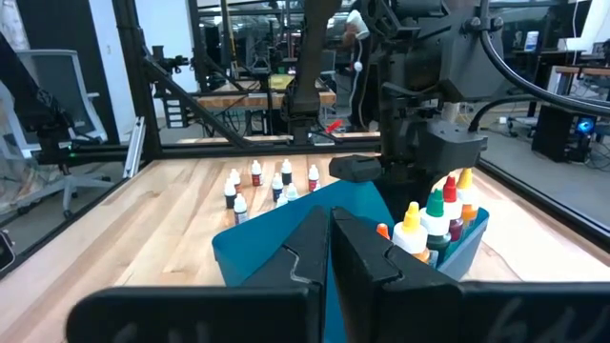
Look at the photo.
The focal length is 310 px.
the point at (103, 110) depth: 3.16 metres
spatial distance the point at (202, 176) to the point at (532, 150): 3.97 metres
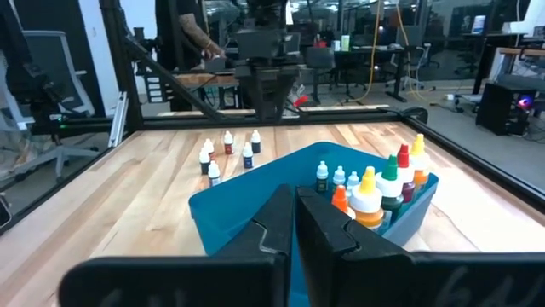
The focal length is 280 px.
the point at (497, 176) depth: 0.44 metres
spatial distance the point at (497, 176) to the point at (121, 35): 0.84 metres
